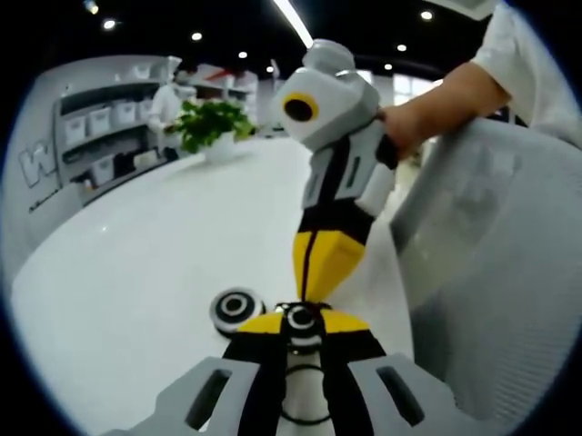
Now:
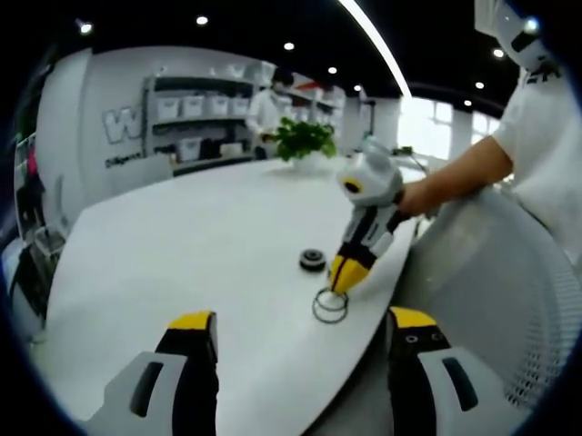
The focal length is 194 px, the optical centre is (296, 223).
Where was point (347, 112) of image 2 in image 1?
[261, 95]
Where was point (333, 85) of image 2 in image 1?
[244, 71]
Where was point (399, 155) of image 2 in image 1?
hidden
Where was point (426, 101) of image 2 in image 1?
hidden
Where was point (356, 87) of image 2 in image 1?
[268, 69]
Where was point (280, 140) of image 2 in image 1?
[184, 129]
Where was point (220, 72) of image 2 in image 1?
[124, 76]
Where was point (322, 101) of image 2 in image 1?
[233, 88]
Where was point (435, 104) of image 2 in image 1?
hidden
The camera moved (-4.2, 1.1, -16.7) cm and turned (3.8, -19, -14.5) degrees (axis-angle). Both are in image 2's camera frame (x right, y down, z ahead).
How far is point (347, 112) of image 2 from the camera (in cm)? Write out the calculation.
Match in image 1: (261, 95)
Lens distortion: too large to triangulate
Estimated depth: about 449.7 cm
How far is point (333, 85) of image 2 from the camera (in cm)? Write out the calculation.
Match in image 1: (244, 71)
Lens distortion: too large to triangulate
Estimated depth: about 359.8 cm
